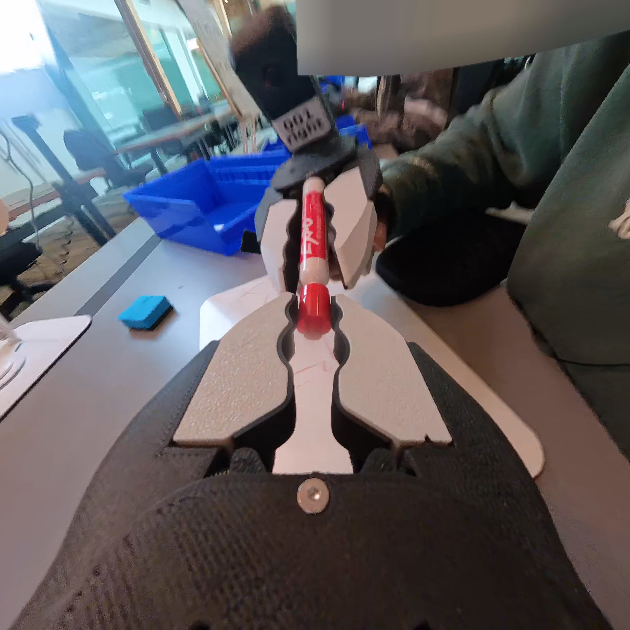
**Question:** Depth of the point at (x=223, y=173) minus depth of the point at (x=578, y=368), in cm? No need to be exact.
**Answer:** 44 centimeters

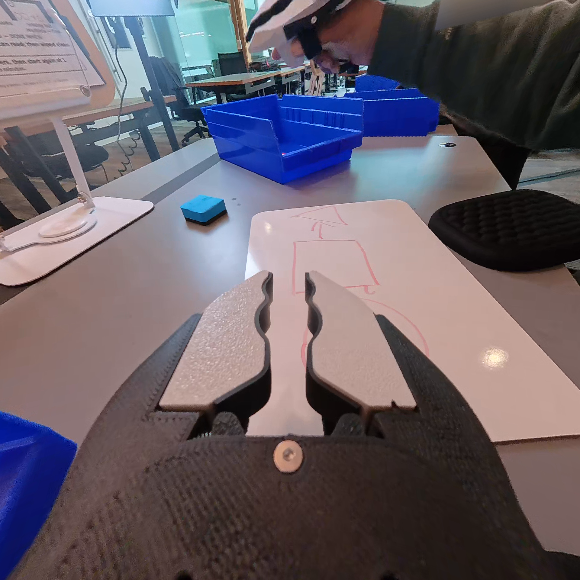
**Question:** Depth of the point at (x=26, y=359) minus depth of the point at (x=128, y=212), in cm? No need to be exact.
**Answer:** -19 centimeters

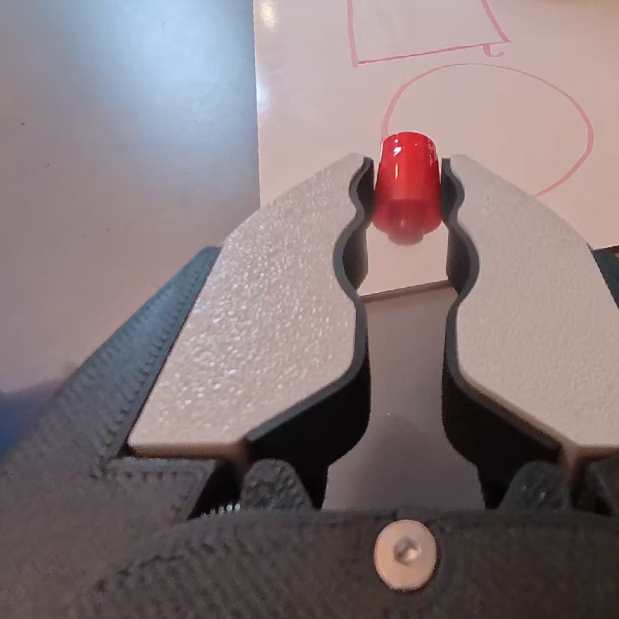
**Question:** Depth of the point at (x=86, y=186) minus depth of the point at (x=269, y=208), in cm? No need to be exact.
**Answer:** 13 centimeters

